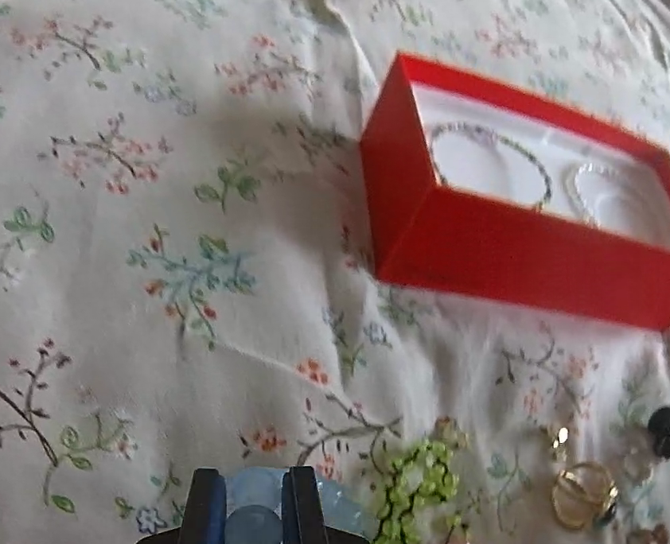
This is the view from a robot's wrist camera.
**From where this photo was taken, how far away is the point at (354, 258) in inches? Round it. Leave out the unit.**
10

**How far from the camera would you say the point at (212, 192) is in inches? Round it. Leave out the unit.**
9

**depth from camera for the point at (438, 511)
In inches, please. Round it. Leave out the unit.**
8

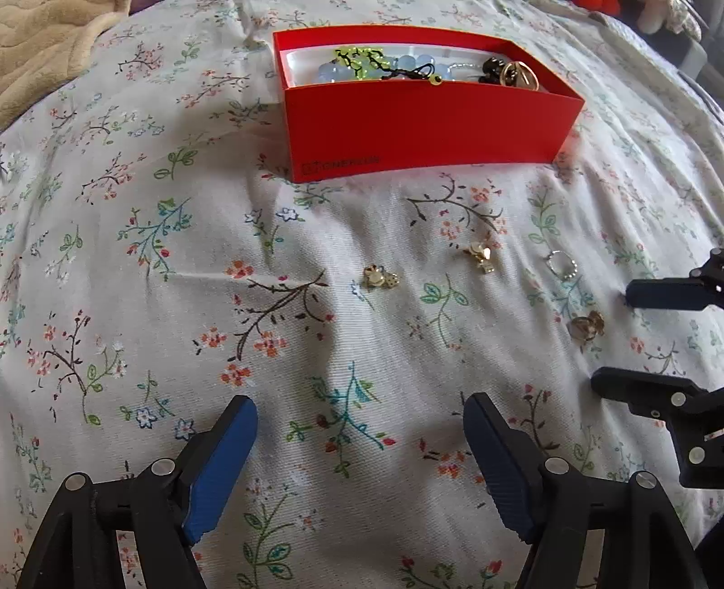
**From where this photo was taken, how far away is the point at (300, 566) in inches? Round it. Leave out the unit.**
3

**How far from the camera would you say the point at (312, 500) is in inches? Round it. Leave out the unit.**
4

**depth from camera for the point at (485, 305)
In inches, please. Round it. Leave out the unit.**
6

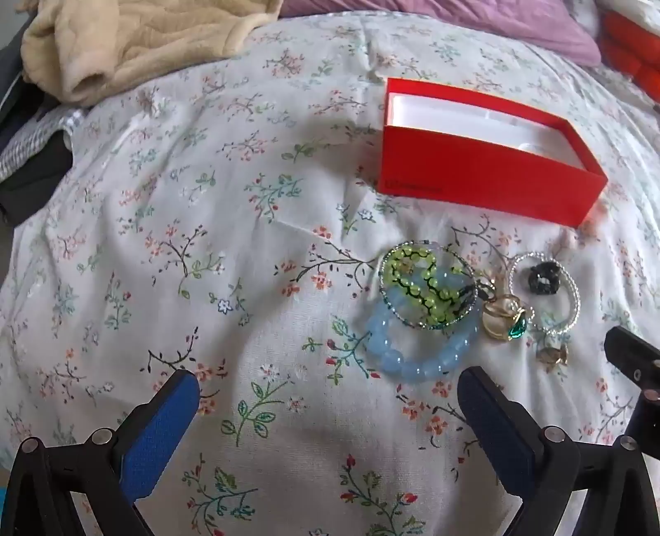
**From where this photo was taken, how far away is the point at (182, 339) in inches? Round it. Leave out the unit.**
6

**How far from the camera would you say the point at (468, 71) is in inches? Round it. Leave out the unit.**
12

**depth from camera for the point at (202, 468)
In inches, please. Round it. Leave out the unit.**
5

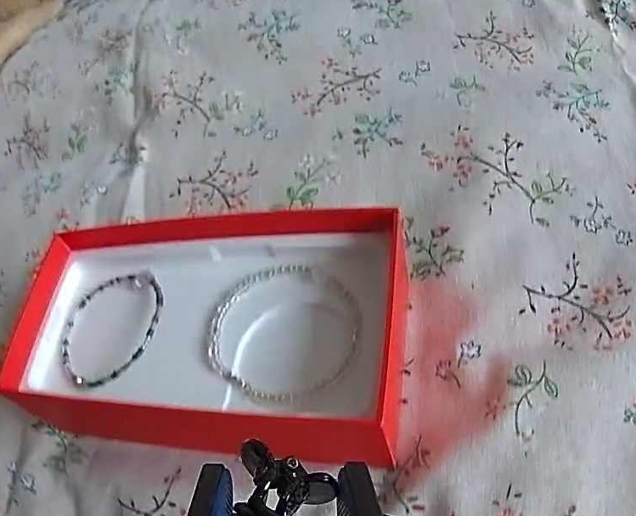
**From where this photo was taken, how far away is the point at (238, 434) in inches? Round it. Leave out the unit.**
8

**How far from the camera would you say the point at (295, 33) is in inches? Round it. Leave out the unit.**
14

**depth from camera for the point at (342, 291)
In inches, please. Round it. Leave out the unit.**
9

